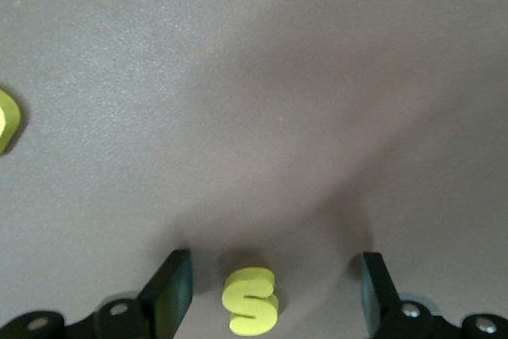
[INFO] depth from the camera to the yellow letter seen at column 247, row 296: 14 centimetres
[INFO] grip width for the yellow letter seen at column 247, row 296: 2 centimetres
